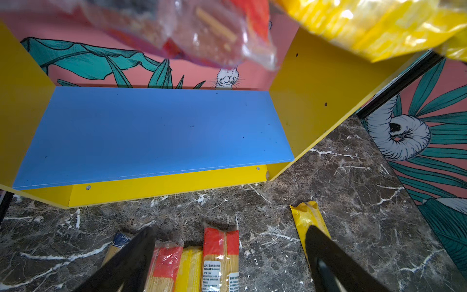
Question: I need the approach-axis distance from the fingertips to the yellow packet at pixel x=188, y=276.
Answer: roughly 11.2cm

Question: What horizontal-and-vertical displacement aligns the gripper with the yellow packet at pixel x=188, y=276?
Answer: 7.9cm to the left, 27.6cm down

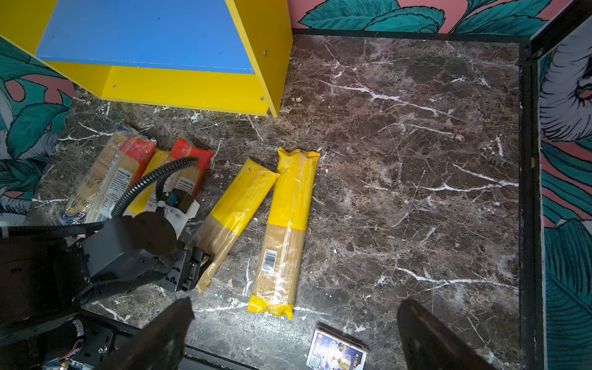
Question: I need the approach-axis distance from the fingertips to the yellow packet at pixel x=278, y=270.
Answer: roughly 22.8cm

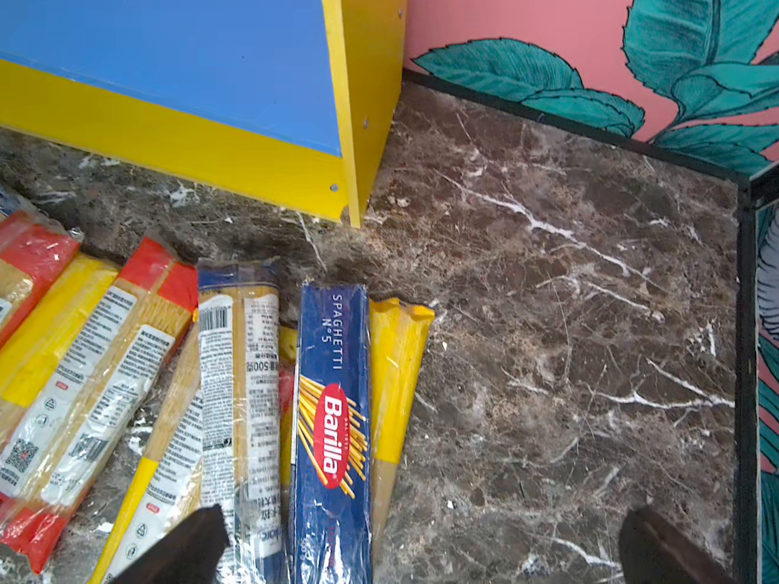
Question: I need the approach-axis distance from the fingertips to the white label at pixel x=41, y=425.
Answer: roughly 21.4cm

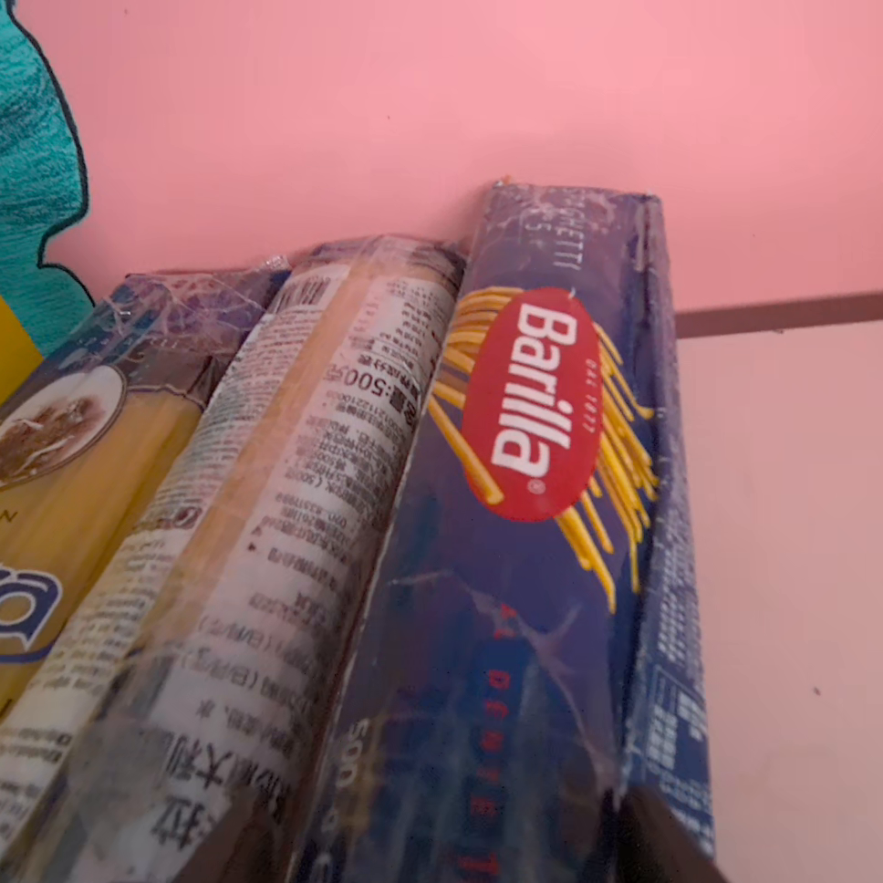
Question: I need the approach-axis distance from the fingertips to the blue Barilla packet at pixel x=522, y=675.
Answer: roughly 1.1cm

